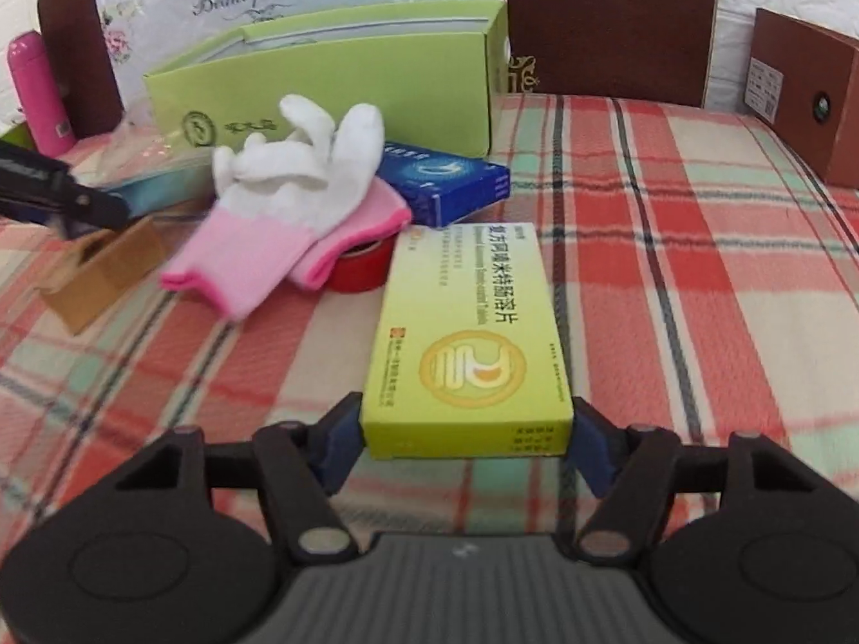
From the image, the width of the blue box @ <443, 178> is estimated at 2.4 in.
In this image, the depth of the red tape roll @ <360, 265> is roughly 8.7 in.
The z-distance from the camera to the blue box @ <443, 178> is 9.1 in.
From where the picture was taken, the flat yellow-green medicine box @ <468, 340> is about 5.9 in away.
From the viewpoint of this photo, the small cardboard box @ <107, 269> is 8.7 in away.
